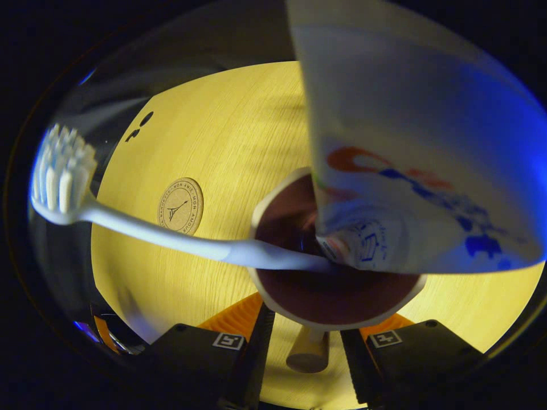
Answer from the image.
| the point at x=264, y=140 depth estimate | 0.200 m |
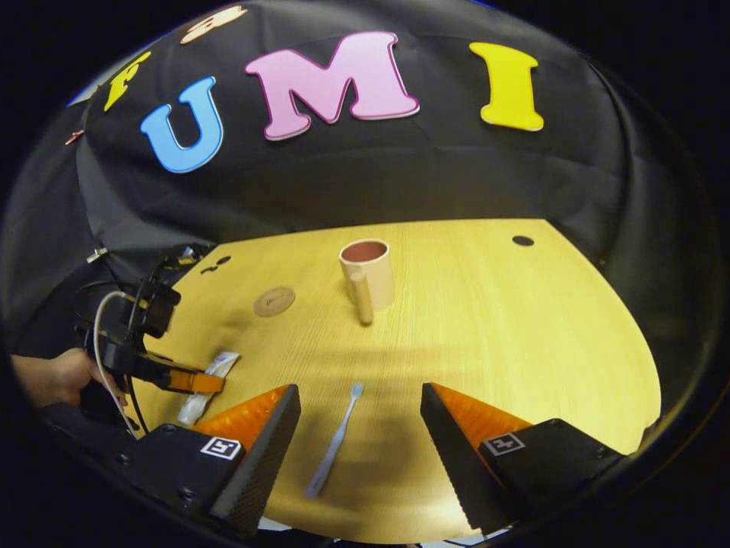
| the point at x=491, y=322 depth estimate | 0.324 m |
